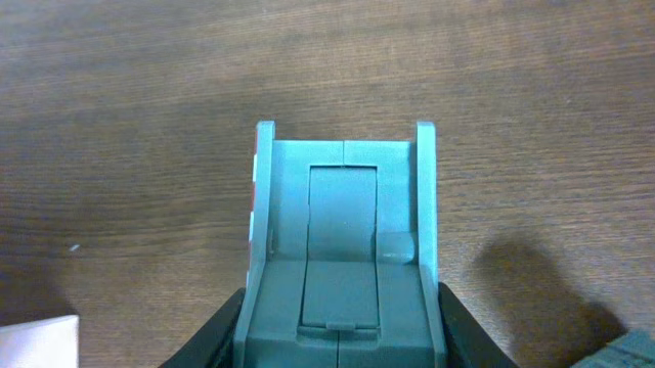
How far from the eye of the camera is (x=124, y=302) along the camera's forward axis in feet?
0.67

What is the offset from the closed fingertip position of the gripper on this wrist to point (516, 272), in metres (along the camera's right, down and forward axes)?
(0.111, 0.017, 0.095)

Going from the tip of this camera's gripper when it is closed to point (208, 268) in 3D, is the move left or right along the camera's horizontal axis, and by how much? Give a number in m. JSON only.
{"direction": "left", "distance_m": 0.072}

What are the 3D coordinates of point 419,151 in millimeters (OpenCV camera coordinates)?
(24, -8, 85)

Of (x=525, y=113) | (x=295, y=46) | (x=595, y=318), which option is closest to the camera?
(x=595, y=318)

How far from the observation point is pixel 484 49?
22.1 centimetres

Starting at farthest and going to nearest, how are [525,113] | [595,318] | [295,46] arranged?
[295,46] → [525,113] → [595,318]

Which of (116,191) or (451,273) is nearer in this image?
(451,273)

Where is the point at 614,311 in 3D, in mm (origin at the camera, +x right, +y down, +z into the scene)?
(160, 71, 182)

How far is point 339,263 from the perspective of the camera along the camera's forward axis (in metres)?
0.09

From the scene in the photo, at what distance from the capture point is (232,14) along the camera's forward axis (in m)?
0.24

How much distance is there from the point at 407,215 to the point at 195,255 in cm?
16.4

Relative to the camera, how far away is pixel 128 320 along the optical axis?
0.20 m

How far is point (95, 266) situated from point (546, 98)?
0.31 metres

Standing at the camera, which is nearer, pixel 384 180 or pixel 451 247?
pixel 384 180

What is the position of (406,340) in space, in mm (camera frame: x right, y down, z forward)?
(17, 33, 70)

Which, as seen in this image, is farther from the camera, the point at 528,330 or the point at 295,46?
the point at 295,46

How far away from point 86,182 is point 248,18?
0.529ft

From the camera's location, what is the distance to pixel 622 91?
207 mm

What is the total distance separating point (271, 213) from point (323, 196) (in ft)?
0.05

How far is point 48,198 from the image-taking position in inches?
8.84

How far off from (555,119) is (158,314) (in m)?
0.28

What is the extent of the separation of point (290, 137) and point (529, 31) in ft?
0.58

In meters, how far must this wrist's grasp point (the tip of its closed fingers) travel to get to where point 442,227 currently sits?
0.13

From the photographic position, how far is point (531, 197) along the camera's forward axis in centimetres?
19.8

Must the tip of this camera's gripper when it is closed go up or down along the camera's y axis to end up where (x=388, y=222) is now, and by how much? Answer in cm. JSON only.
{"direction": "up", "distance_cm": 2.5}

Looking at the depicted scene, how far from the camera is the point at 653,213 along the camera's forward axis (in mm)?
191
